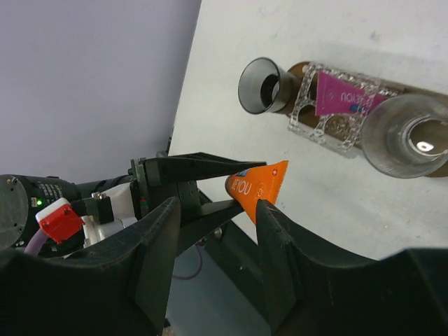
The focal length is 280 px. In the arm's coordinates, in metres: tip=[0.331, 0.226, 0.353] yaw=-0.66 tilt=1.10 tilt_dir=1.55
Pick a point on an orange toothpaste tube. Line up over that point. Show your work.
Orange toothpaste tube: pixel (249, 185)
Spot straight below the gripper: (412, 170)
Error right in the picture ~ -0.034 m
Error up in the picture ~ 0.000 m
Picture right, in the arm's axes = (cos(yaw), sin(yaw)) = (cos(-0.66), sin(-0.66)) = (0.790, -0.613)
Picture up, in the arm's axes = (-sin(yaw), cos(yaw)) = (0.613, 0.790)
Move = error right * picture right + error up * picture up = -0.034 * (0.790, -0.613) + 0.000 * (0.613, 0.790) = (-0.027, 0.021) m
Goal = tip + move = (0.331, 0.226) + (-0.027, 0.021) = (0.304, 0.247) m
Distance to move = sqrt((-0.027)**2 + 0.021**2) = 0.034 m
Lined up before the move (within 0.02 m)? 0.034 >= 0.02, so no
